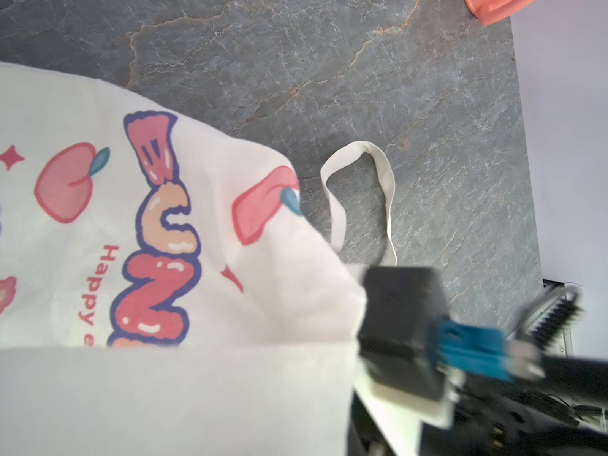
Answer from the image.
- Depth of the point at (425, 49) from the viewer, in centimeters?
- 38.9cm
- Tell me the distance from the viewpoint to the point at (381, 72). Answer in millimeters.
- 359mm
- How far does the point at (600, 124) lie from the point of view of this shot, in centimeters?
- 43.2cm
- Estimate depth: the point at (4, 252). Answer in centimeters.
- 19.9cm
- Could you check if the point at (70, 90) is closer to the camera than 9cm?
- no
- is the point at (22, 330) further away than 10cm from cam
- yes
